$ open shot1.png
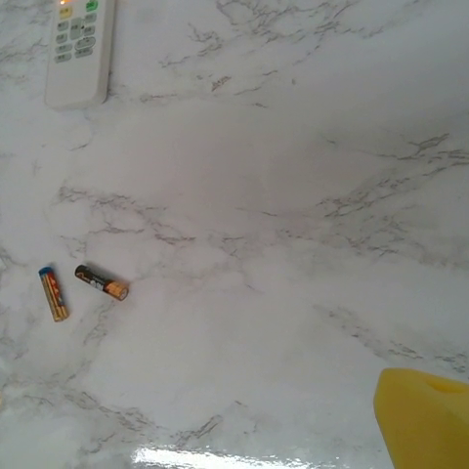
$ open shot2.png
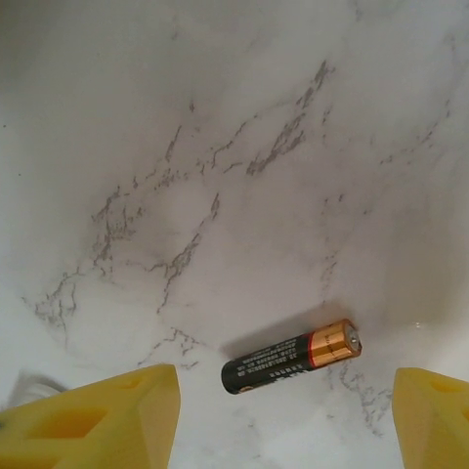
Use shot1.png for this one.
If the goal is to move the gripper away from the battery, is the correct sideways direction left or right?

right

